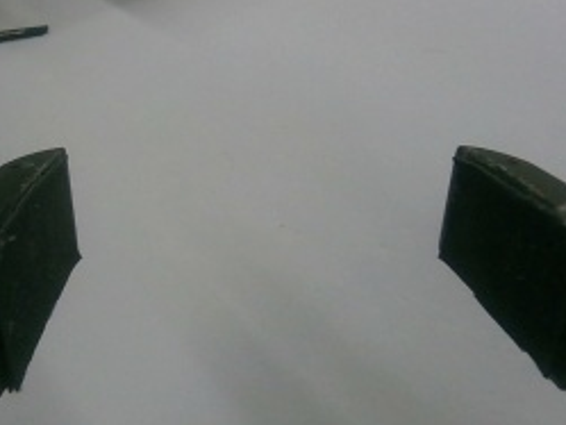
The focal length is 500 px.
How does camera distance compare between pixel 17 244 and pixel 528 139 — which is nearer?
pixel 17 244

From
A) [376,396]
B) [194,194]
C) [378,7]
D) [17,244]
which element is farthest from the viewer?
[378,7]

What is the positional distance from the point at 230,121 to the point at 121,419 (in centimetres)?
14.6

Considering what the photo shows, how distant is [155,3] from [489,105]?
219 millimetres

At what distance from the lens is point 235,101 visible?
0.257 meters

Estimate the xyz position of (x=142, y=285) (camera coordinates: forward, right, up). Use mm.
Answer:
(191, -56, -29)

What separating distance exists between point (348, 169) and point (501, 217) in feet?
0.446

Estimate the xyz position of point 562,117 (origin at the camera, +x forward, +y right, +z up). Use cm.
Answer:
(24.1, 12.7, 4.4)

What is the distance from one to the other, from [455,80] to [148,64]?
168 mm

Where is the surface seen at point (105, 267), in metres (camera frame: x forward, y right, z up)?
(0.196, -0.073, -0.022)

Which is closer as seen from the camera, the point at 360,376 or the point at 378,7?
the point at 360,376

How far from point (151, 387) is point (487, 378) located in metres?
0.109

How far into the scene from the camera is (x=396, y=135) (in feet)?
0.780

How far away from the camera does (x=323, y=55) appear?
0.279 m

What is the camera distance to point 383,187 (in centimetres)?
21.8

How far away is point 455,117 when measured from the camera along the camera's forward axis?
0.799ft

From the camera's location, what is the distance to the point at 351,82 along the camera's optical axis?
10.35 inches

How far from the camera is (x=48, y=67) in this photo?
0.283 meters

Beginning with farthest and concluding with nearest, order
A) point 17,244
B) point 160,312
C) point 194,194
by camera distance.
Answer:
point 194,194 → point 160,312 → point 17,244

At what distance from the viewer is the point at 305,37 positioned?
29.0 centimetres

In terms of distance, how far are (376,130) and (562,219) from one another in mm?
165

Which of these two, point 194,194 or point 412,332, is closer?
point 412,332

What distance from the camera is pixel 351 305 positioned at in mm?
184
